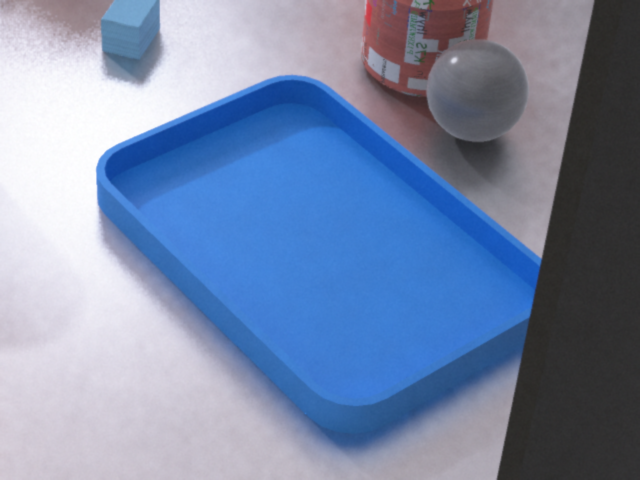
Q: Could a parallel gripper set to 20cm close around the ball at (477,90)? Answer yes or no.
A: Yes
Q: From the camera, how far is the tray at (322,249)?
A: Roughly 103.0cm
